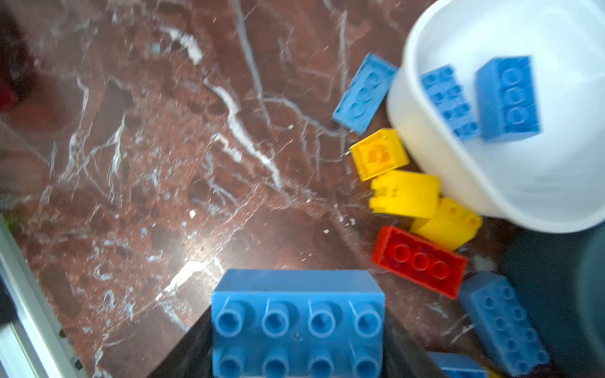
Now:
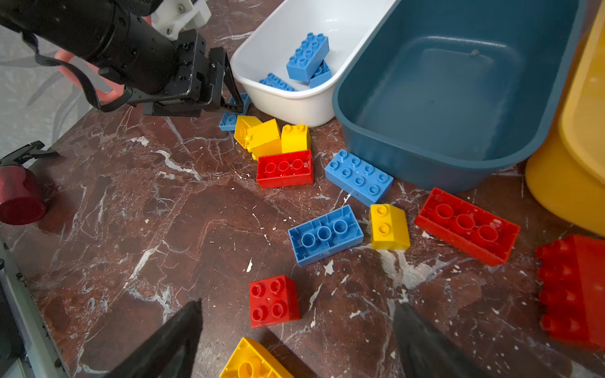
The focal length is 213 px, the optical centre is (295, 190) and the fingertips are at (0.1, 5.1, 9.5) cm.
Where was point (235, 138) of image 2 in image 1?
[352, 149]
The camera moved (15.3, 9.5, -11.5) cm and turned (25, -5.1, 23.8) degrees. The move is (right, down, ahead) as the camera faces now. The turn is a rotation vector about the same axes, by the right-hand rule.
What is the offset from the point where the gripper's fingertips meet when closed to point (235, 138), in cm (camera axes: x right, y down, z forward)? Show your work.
Same point in image 1: (352, 149)
Lens distortion: small
With the camera's turn undone = (352, 149) rotated by (-25, 5.1, -23.8) degrees = (369, 217)
Shift in x = 369 − 235 = 134 px
Pixels from centre = 369 − 295 = 74 px
Depth = (focal length × move right − pixels from centre × move ahead) / shift = (213 × 15.3 − 74 × (-11.5)) / 134 = (3258.9 − (-851)) / 134 = 4109.9 / 134 = 30.7 cm
Right of the camera ≈ -8.6 cm
Down from the camera ≈ -6.9 cm
Offset = (right, down, depth) − fingertips = (-8.6, -6.9, 30.7) − (0.1, 5.1, 9.5) = (-8.7, -12.0, 21.2) cm
Between the fingers? no
